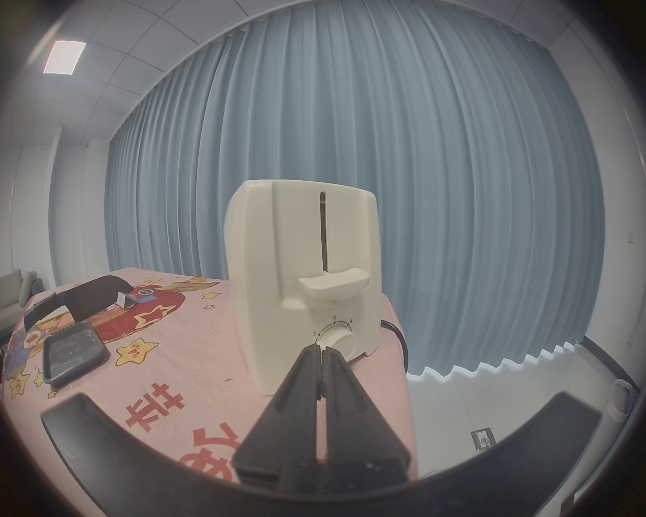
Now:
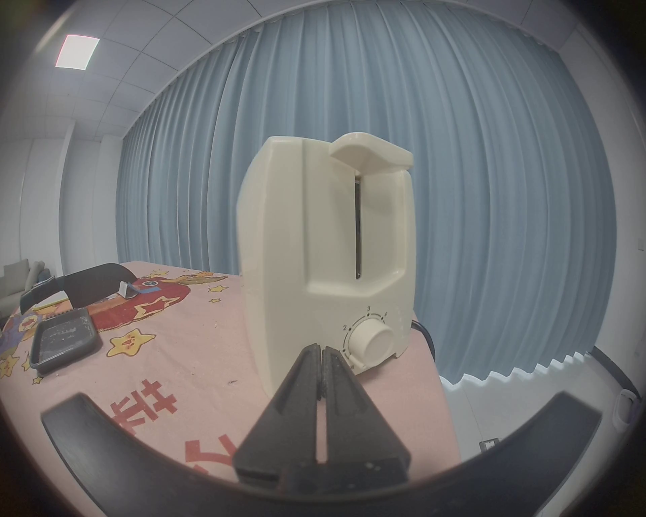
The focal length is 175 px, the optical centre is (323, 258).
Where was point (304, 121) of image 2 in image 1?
[290, 122]
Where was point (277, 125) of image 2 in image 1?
[264, 127]
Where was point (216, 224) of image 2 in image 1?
[206, 227]
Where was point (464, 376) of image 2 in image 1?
[454, 367]
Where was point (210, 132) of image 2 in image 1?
[196, 134]
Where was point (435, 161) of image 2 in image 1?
[419, 161]
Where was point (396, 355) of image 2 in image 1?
[366, 354]
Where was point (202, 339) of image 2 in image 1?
[200, 344]
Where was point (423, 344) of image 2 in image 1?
[395, 343]
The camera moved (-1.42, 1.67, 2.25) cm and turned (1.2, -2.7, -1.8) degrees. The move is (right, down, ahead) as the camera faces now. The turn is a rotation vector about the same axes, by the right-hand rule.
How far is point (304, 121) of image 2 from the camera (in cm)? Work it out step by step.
In image 1: (290, 122)
Lens distortion: too large to triangulate
Depth ~ 76.8 cm
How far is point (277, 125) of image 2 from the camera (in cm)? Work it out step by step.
In image 1: (264, 127)
Lens distortion: too large to triangulate
Depth ~ 80.5 cm
